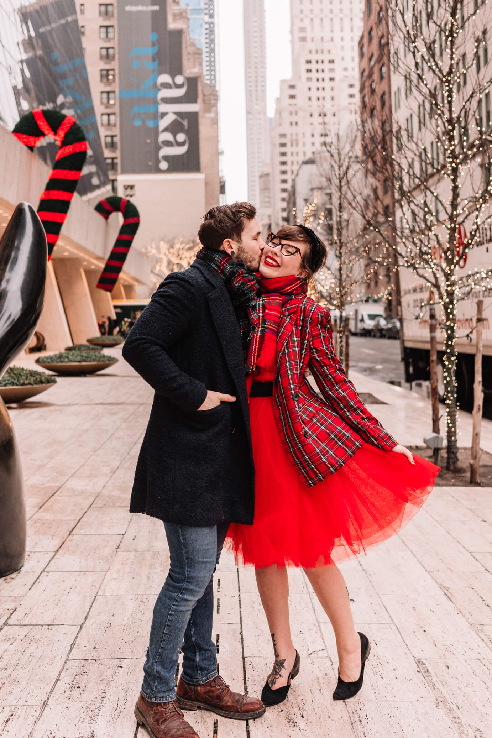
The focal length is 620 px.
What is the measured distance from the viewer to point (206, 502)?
2238 mm

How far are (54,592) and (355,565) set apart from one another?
195 centimetres

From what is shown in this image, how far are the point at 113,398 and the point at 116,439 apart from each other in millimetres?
4728

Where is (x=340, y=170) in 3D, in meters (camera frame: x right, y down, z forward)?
(2.13, -4.48, 13.98)

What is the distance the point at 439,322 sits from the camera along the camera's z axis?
9684mm

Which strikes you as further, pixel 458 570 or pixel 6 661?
pixel 458 570

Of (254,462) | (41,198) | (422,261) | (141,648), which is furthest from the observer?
(41,198)

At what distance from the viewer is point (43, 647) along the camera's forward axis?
119 inches

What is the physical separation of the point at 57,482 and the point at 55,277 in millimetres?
27706

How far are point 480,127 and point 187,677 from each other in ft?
20.8

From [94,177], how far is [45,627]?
4698 cm

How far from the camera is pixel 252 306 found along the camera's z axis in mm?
2436

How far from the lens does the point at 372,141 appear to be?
8.01 metres

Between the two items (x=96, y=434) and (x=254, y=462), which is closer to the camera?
(x=254, y=462)

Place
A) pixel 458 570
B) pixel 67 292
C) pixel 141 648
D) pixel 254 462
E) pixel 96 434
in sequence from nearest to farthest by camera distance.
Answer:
pixel 254 462 → pixel 141 648 → pixel 458 570 → pixel 96 434 → pixel 67 292

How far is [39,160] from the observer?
19369 mm

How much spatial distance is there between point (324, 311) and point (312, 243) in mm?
303

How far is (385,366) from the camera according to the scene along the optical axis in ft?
72.2

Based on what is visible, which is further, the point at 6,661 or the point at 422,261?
the point at 422,261

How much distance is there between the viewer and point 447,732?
7.72ft

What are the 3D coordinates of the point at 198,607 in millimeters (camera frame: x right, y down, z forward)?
(-193, 969, 2521)

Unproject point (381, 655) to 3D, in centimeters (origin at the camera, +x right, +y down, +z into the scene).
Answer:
(65, 136, 295)

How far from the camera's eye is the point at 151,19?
75337 mm
